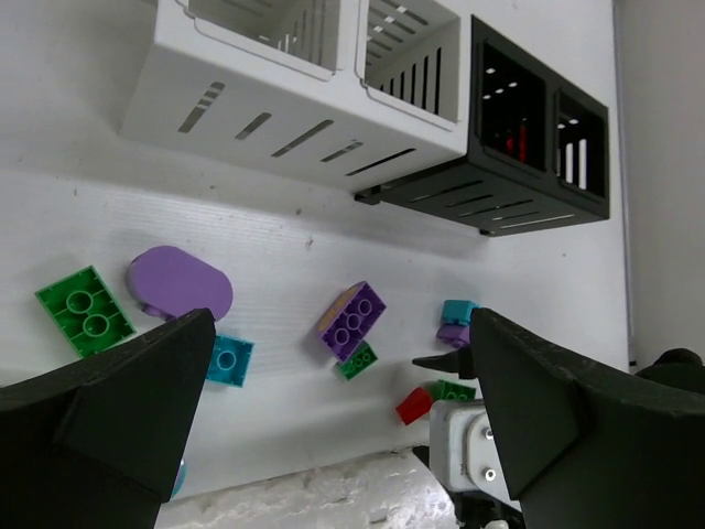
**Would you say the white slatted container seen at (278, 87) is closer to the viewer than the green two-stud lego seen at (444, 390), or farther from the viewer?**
closer

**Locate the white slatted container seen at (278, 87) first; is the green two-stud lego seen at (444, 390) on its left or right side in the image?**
right

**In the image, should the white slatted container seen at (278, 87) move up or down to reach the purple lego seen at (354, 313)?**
down

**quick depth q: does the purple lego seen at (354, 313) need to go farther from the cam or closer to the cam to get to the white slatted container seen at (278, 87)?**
closer

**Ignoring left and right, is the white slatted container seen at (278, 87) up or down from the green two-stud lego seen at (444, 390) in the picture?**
up

